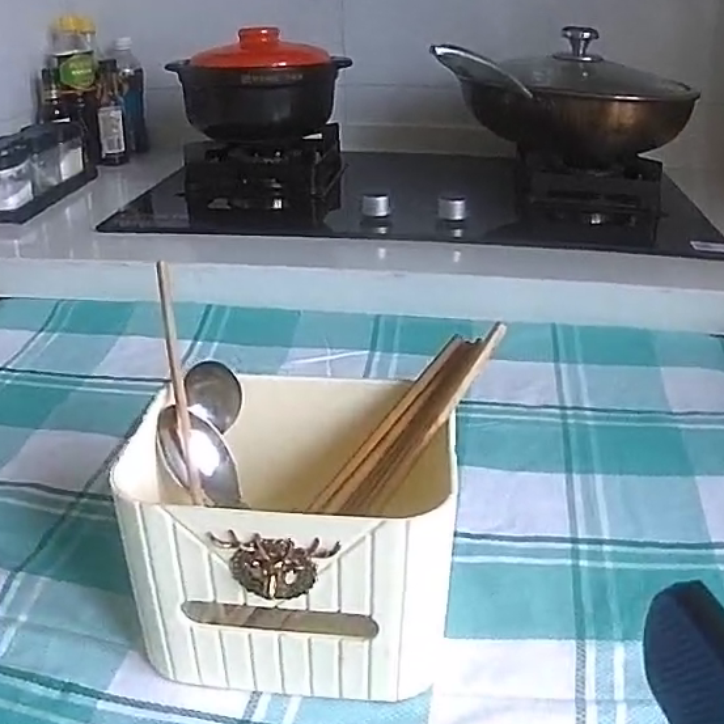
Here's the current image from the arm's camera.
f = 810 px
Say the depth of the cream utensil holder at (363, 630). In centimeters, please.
Around 36.7 cm.

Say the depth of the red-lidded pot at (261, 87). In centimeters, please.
Around 97.9 cm.

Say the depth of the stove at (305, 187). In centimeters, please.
Around 102.6 cm.

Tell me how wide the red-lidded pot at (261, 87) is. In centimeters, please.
Around 20.2 cm.

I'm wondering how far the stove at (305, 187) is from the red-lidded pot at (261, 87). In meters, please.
Around 0.143 m.

